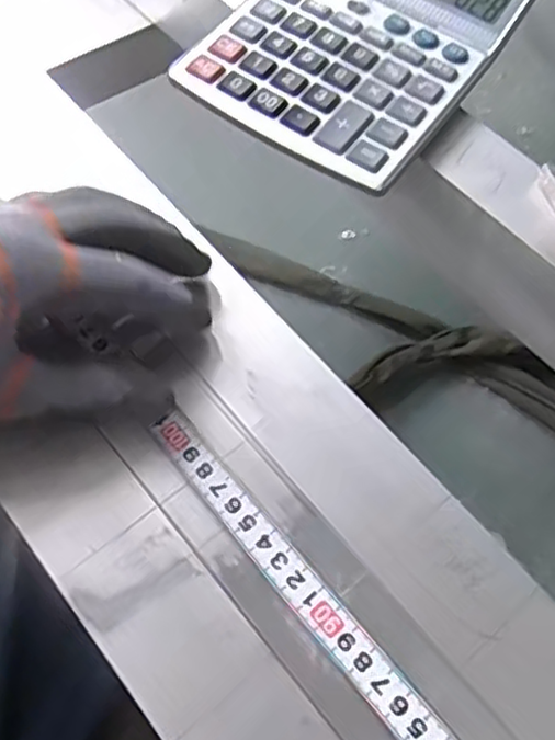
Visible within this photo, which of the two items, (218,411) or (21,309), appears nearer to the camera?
(21,309)

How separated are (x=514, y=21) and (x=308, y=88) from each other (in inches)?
5.43

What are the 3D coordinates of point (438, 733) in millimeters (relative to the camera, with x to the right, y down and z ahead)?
(59, 134, 287)

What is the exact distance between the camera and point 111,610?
30.4 cm

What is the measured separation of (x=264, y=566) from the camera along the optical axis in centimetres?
31.4

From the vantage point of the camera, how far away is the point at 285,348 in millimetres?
364

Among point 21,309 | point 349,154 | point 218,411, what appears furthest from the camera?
point 349,154

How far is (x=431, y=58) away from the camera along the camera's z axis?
43.6 centimetres

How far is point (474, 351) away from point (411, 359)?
97 millimetres

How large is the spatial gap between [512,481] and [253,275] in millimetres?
495

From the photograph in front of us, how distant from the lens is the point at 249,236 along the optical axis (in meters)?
1.22

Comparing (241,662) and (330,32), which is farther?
(330,32)

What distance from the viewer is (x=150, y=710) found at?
0.29 metres

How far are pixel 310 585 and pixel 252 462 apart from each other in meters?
0.06

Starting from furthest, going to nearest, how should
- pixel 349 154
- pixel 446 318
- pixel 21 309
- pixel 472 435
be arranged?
pixel 446 318 → pixel 472 435 → pixel 349 154 → pixel 21 309

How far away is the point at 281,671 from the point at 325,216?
989mm

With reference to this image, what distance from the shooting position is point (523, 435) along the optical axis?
1.07 meters

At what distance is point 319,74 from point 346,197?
789 millimetres

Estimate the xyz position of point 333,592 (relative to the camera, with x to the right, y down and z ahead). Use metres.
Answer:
(0.023, 0.089, 0.309)

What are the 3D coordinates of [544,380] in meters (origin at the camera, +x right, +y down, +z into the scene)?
(0.395, 0.016, 1.125)

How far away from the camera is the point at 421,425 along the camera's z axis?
108.3cm

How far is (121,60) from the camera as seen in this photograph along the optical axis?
584 millimetres

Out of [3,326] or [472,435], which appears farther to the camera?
[472,435]
